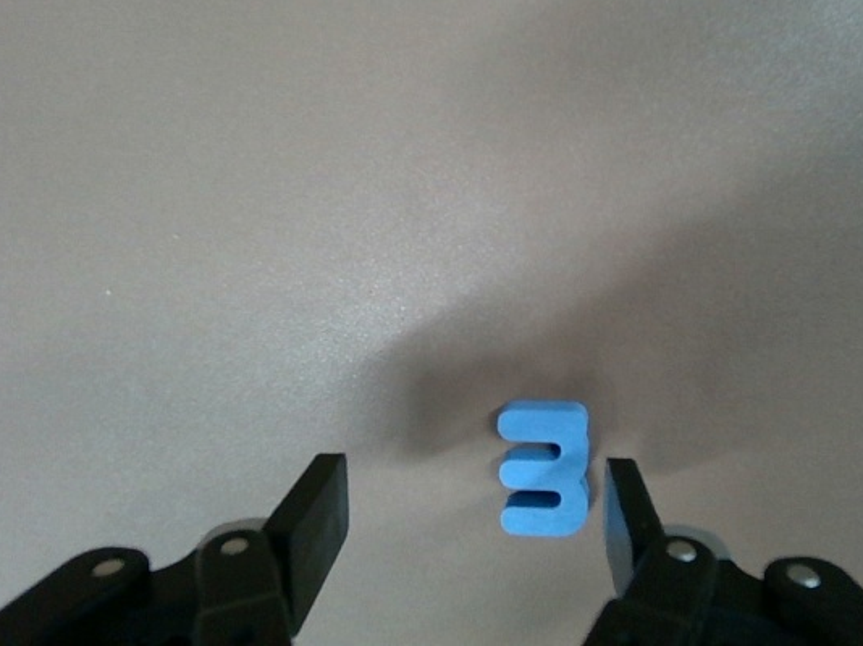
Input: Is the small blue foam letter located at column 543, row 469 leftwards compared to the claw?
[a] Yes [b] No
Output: b
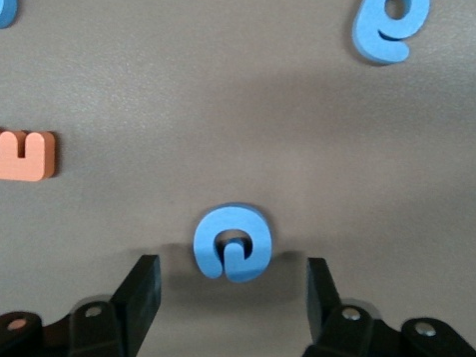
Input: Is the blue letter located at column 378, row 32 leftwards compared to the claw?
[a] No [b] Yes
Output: a
